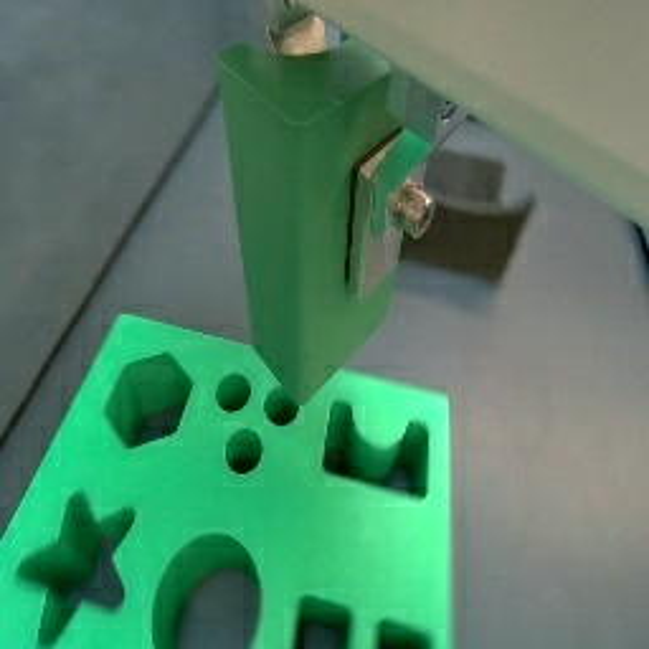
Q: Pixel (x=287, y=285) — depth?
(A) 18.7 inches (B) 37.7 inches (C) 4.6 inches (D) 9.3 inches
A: C
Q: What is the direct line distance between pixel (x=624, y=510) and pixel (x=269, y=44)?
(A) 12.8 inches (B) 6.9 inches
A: A
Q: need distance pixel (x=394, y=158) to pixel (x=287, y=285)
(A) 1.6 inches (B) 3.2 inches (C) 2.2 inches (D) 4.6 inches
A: A
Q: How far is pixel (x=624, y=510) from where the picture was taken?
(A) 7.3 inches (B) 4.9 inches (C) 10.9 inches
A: C
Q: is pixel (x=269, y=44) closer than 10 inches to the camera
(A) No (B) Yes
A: B
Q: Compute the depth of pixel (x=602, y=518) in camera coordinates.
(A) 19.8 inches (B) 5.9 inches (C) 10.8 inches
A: C
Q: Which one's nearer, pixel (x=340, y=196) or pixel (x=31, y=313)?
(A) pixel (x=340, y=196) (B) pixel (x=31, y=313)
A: A
